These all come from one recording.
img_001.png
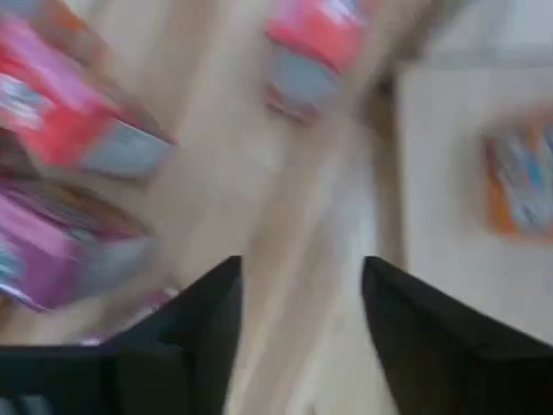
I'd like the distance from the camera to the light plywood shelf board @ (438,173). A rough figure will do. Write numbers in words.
twenty-six centimetres
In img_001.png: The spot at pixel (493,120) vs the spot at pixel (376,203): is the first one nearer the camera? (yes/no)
yes
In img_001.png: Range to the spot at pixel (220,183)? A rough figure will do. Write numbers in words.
thirty centimetres
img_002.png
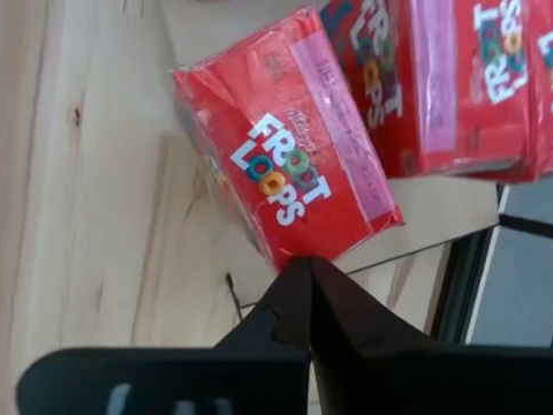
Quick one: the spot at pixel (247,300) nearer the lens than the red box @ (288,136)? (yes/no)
no
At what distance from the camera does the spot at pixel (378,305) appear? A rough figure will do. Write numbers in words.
seven centimetres
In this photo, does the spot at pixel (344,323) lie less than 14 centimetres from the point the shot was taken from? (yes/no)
yes
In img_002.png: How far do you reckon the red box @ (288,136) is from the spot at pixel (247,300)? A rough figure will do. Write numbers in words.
nineteen centimetres
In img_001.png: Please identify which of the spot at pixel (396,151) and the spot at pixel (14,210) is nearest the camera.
the spot at pixel (14,210)
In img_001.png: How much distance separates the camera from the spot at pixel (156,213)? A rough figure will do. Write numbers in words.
thirty centimetres
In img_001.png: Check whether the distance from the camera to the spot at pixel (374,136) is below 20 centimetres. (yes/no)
no
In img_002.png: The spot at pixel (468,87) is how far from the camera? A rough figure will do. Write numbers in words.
eleven centimetres
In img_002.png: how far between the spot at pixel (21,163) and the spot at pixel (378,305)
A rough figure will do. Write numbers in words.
twenty-three centimetres
